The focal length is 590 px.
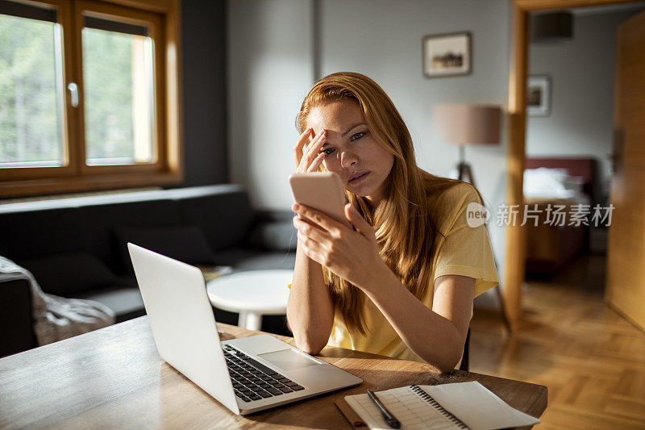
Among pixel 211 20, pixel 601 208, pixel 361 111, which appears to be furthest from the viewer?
pixel 601 208

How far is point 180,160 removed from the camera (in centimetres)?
441

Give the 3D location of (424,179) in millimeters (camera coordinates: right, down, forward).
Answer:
(243, -84, 1396)

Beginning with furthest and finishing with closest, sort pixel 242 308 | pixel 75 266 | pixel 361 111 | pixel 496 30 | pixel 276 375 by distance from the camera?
pixel 496 30, pixel 75 266, pixel 242 308, pixel 361 111, pixel 276 375

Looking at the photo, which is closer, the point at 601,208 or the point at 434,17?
the point at 434,17

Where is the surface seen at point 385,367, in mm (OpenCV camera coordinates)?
(118, 284, 1091)

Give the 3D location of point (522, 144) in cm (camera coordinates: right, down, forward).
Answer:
(128, -45, 375)

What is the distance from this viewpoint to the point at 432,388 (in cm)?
95

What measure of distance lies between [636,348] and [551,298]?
3.78 feet

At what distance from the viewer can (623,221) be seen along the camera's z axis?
12.7ft

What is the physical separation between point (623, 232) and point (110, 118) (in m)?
3.54

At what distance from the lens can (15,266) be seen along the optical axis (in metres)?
2.44

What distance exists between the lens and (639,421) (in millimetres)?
2365

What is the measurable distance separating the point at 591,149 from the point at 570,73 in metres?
0.93

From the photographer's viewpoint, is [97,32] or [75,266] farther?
[97,32]

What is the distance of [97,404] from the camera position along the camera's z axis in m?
0.95

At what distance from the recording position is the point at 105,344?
1.24m

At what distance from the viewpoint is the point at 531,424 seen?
86 centimetres

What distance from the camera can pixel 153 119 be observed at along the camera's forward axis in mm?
4340

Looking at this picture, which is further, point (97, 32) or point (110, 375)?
point (97, 32)

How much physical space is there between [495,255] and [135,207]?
7.65 feet

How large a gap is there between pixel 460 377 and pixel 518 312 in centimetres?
293

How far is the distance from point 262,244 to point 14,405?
3.23 metres
